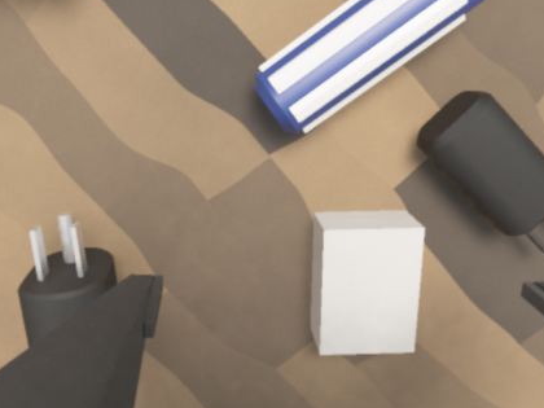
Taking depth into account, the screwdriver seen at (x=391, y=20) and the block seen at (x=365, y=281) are 3.4 inches apart.
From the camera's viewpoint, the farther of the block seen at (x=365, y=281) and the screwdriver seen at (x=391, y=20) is the block.
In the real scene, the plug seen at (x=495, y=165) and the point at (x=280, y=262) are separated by 3.1 inches, point to point.
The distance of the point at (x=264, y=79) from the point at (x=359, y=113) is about 1.7 inches.
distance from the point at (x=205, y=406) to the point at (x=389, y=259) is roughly 3.8 inches
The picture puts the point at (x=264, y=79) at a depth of 6.5 inches.
